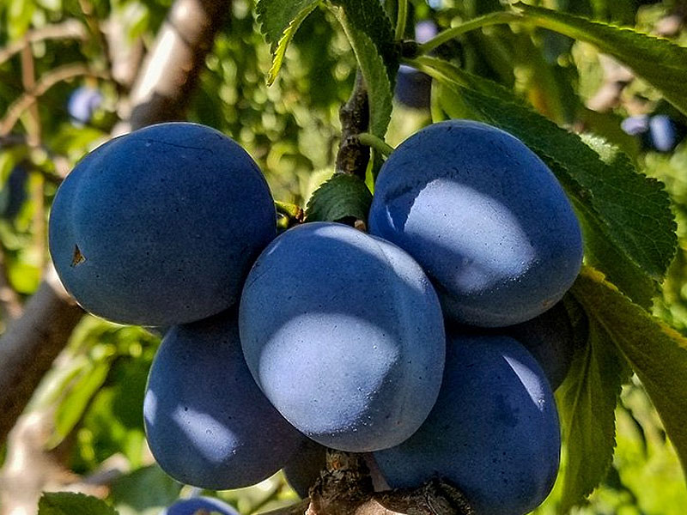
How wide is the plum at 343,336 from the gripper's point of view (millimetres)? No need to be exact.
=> ~35mm
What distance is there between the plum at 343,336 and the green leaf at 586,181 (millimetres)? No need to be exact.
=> ~74mm
